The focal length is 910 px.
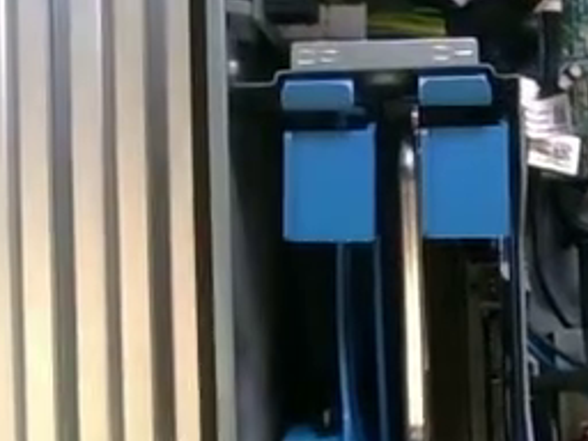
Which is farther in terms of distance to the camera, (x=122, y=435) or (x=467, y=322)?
(x=122, y=435)

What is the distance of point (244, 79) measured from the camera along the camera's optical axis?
0.238 meters

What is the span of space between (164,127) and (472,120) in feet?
0.641

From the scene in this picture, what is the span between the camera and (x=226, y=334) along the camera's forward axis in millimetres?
205

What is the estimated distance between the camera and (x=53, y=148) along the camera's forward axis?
390mm

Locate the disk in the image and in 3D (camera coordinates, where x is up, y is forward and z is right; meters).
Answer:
[458,350], at (-0.031, 0.217, 0.040)

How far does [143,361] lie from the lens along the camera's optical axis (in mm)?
388

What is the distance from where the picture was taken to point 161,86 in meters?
0.384

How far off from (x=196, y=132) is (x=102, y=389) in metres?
0.213

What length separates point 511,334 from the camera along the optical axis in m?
0.218

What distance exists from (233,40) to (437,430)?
0.108 m

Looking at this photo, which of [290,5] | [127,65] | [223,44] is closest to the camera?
[223,44]

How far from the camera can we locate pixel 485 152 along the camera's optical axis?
21.1 centimetres

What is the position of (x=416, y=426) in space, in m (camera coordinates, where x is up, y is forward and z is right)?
(-0.050, 0.222, 0.030)

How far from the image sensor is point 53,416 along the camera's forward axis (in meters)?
0.393

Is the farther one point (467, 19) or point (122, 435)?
point (122, 435)

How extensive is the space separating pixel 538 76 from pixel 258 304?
0.397ft

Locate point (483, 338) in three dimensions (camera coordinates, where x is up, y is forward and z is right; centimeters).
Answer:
(-2.8, 21.6, 4.6)
